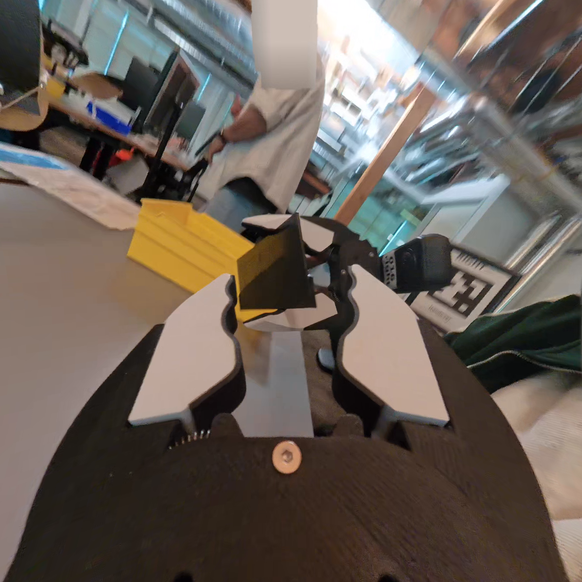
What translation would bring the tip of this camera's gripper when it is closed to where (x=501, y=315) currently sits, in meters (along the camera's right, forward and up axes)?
(0.314, 0.219, -0.046)

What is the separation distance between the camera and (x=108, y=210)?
53.3 cm

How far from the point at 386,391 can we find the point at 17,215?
0.51m

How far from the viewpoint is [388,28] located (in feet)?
6.49

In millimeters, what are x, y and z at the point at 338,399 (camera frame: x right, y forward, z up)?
(15, 78, -35)

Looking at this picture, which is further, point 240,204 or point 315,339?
point 240,204

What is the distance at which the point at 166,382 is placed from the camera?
69mm

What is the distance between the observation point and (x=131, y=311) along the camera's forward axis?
1.019 feet

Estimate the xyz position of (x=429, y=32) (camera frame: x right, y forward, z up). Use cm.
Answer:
(113.7, 199.7, 211.4)

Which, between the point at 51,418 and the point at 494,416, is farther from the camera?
the point at 51,418

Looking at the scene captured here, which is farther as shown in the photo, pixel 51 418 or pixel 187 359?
pixel 51 418

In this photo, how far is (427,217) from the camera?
3.81 meters

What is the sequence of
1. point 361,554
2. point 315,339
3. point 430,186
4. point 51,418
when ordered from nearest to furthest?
point 361,554 → point 51,418 → point 315,339 → point 430,186

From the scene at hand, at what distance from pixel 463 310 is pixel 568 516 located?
0.79m

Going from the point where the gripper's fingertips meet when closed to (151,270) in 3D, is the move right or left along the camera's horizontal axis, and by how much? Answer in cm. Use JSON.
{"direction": "left", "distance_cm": 24.2}

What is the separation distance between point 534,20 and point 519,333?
3.44 meters

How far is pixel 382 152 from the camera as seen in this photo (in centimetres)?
272.7

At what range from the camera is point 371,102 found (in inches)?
146.15

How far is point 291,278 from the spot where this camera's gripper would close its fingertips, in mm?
50

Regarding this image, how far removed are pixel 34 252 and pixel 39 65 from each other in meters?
0.20

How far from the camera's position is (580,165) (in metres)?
2.36

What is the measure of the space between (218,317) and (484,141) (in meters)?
3.15

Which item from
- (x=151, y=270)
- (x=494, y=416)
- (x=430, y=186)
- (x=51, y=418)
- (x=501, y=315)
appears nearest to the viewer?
(x=494, y=416)

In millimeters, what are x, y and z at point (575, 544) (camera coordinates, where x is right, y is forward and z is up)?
(210, 180, -187)

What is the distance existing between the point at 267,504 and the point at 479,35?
342.0 cm

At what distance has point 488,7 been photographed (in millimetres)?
2190

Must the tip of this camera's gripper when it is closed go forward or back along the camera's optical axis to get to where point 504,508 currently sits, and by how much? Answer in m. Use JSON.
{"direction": "back", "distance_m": 0.098}
